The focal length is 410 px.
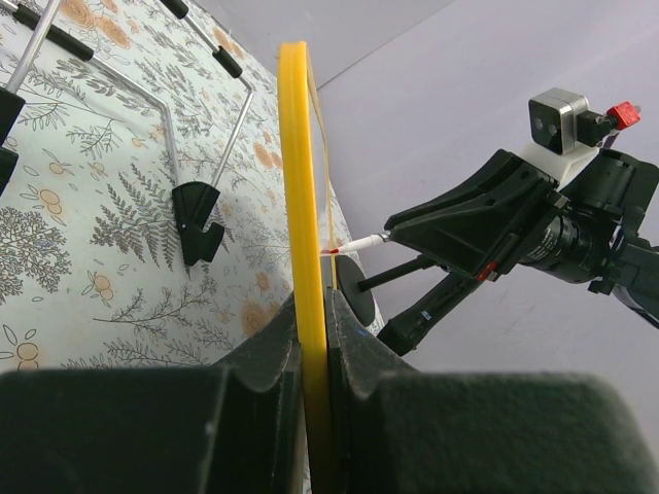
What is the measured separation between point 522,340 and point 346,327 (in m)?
0.641

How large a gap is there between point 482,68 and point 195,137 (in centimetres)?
56.0

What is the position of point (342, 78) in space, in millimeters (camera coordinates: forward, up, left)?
(853, 365, -44)

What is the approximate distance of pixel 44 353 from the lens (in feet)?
0.667

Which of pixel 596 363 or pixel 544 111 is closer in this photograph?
pixel 544 111

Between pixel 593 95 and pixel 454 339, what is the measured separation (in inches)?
17.83

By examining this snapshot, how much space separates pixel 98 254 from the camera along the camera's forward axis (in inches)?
10.06

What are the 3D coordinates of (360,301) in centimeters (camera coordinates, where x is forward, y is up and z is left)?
(59.5, -7.4, -5.8)

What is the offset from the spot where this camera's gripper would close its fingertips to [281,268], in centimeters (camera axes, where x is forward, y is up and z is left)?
(31.2, -0.2, 4.4)

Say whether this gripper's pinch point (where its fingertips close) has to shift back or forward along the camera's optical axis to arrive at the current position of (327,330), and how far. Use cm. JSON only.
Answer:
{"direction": "back", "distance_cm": 4.5}

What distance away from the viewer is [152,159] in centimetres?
34.3

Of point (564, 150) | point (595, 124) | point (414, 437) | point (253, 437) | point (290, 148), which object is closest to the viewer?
point (414, 437)

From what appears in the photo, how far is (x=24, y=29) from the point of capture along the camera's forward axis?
28.0cm

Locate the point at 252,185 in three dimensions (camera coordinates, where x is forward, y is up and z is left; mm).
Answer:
(484, 78, 82)

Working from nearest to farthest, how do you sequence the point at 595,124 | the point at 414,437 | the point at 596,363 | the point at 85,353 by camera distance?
the point at 414,437 < the point at 85,353 < the point at 595,124 < the point at 596,363

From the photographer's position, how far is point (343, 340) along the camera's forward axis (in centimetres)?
9.6

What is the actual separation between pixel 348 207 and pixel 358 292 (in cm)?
25.1

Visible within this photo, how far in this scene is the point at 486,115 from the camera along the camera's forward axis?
0.708 meters

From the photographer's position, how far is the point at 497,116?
700 mm

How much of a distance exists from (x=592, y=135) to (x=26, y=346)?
383mm

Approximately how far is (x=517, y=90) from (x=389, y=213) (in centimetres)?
30.4

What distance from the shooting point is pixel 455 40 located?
2.459 feet

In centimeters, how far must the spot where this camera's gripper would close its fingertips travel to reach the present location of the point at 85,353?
15.3

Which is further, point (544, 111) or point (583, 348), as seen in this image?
point (583, 348)

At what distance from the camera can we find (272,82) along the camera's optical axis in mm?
720

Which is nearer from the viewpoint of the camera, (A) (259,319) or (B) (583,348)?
(A) (259,319)

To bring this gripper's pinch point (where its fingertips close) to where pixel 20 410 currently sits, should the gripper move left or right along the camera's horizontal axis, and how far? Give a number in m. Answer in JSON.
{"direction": "left", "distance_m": 0.022}
